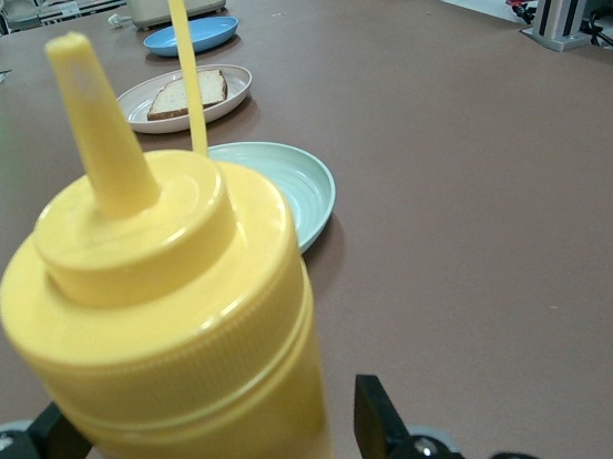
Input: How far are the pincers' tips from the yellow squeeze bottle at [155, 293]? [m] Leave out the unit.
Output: 0.105
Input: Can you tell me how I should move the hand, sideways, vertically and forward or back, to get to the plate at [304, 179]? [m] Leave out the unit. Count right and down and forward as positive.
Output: [0.051, -0.077, 0.224]
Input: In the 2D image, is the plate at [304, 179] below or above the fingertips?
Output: above
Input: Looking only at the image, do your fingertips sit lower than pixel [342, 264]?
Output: yes
